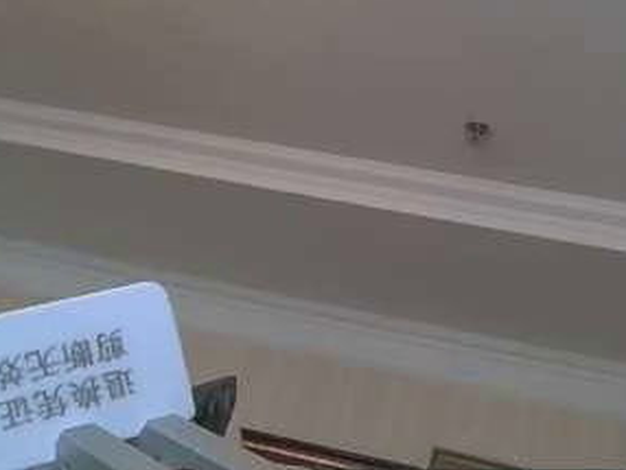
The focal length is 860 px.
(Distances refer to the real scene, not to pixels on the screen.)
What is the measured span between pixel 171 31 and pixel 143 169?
71.0cm

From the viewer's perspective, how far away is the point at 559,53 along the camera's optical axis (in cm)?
223.2

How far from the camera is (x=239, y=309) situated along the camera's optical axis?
395.9 centimetres

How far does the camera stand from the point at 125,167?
3243 millimetres

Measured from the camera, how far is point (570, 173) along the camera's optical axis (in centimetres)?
268.1

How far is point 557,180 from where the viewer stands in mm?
2726

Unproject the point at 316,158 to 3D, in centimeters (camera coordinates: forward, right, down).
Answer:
(302.0, 1.7, -27.1)

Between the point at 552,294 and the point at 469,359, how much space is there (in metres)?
0.640

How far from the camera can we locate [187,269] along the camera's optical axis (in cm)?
392.5

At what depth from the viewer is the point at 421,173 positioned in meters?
2.924

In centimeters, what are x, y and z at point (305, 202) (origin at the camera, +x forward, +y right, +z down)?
(309.1, -2.1, -12.0)

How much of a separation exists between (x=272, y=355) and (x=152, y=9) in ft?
5.732

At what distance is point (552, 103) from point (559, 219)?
53.1cm

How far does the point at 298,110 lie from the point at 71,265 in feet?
6.080

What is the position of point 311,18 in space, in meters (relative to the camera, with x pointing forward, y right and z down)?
(2.408, 0.000, -0.613)

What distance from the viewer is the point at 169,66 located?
2.820m

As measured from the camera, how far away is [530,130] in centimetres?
254.9
